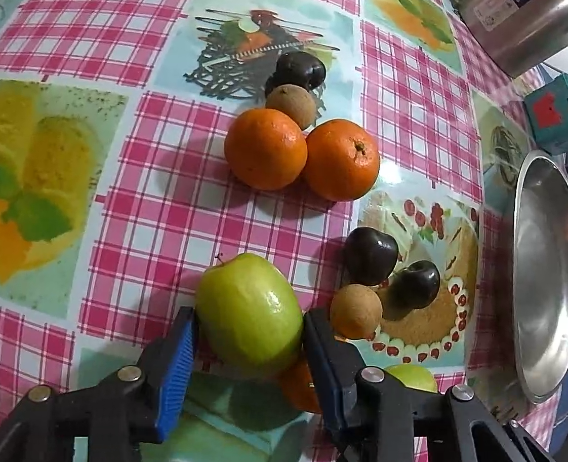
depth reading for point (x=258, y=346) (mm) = 104
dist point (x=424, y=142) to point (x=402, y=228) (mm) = 68
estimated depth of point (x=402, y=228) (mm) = 178
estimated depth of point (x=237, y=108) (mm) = 154
